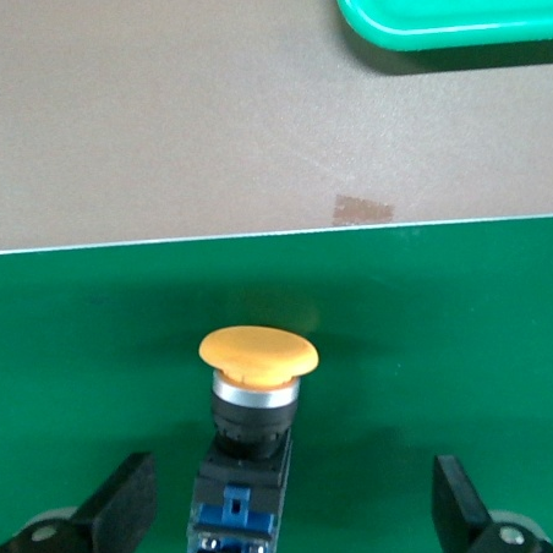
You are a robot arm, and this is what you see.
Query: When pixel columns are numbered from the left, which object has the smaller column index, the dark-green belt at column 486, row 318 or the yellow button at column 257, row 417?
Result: the yellow button
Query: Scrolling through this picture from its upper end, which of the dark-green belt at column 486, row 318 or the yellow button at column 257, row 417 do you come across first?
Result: the dark-green belt
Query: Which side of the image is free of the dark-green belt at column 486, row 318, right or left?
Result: left
